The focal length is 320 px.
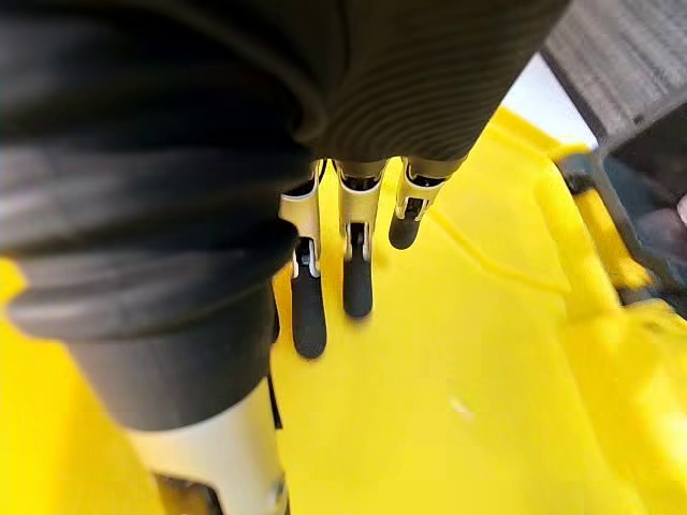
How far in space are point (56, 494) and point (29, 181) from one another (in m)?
0.107

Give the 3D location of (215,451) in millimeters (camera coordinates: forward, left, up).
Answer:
(61, 22, -34)

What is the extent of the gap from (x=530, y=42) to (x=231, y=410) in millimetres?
82

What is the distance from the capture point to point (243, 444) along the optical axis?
0.064 m

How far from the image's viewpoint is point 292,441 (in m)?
0.129

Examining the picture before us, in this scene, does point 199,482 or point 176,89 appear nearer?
point 176,89

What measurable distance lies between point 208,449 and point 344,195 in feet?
0.322

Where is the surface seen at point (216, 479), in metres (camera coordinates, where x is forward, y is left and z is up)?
(0.063, 0.023, -0.041)

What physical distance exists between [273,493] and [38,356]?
93 millimetres

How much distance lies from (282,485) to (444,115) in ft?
0.300

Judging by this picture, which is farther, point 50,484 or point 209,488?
point 50,484

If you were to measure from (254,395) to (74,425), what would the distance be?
0.276 feet

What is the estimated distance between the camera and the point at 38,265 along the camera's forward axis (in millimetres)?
44

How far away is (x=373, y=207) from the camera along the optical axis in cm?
13.3

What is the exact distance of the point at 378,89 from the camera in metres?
0.058

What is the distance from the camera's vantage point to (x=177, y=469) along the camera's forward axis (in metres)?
0.061

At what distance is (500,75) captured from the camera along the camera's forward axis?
0.059 metres

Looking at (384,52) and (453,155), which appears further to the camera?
(453,155)

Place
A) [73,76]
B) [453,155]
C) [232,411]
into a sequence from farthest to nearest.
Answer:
1. [453,155]
2. [232,411]
3. [73,76]

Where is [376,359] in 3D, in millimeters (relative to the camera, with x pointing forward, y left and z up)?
(160, -21, -44)

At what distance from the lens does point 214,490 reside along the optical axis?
0.064 m

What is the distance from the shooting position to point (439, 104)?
0.212 feet

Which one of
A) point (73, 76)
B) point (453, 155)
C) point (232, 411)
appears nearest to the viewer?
point (73, 76)
